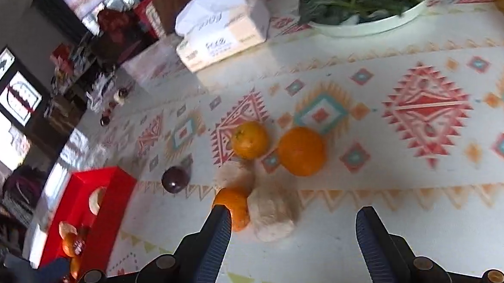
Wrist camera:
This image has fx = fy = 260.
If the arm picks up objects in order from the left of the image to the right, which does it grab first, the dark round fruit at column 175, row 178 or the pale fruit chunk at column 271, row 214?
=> the dark round fruit
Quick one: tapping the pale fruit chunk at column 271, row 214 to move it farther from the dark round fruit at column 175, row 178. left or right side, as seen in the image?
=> left
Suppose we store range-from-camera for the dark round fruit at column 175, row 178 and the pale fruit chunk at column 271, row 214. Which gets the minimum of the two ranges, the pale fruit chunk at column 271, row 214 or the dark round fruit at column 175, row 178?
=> the pale fruit chunk
